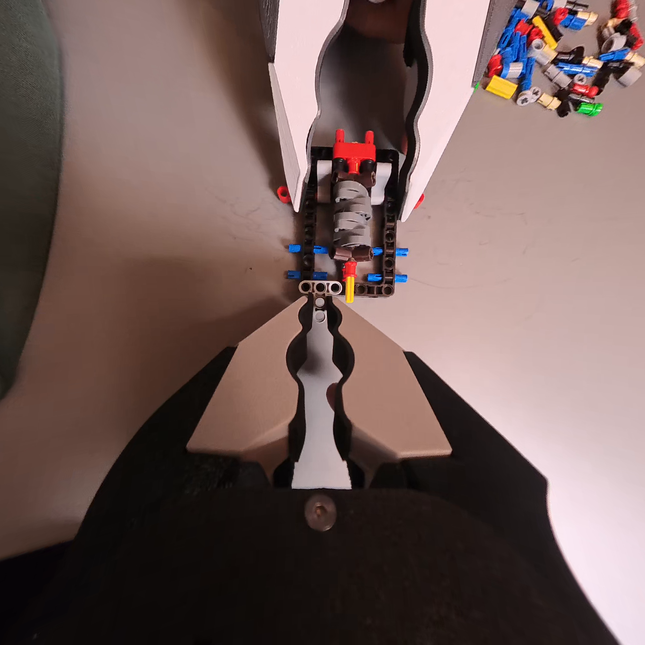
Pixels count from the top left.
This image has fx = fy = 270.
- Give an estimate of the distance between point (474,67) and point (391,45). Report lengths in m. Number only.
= 0.095
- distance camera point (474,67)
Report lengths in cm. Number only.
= 11.5
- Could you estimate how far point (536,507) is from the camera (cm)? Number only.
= 5.4
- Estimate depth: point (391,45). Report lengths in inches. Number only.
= 6.9
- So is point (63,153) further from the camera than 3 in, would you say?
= yes
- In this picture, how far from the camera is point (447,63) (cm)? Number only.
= 11.5
